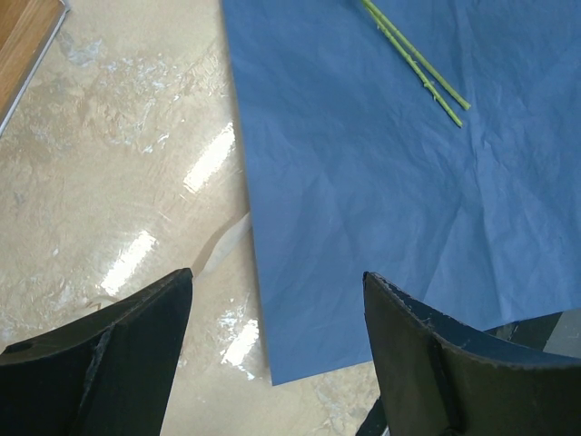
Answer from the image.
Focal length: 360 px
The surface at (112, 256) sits 304 millimetres from the camera.
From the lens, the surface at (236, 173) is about 333 millimetres away.
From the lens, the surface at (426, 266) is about 374 millimetres away.
